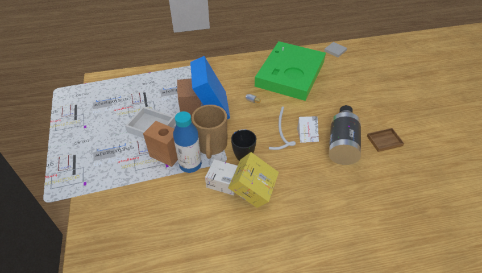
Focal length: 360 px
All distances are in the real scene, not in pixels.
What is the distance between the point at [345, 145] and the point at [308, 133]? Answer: 11 centimeters
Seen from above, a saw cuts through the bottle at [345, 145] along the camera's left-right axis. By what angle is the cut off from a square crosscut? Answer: 12 degrees
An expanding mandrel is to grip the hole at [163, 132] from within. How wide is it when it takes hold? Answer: 2 centimeters
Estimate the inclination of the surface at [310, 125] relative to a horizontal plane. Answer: 42 degrees
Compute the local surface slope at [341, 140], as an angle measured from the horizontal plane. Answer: 22 degrees
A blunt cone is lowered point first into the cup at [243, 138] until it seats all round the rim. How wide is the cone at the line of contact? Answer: 5 centimeters
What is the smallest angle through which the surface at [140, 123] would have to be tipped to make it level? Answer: 1 degree
